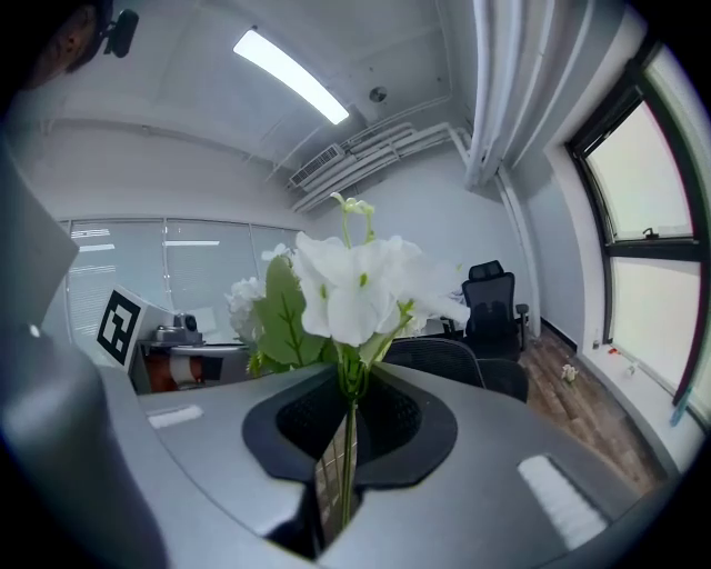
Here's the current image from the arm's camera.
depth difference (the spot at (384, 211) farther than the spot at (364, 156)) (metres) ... 0.4
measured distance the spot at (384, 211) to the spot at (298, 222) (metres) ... 1.5
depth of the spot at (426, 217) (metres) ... 2.1
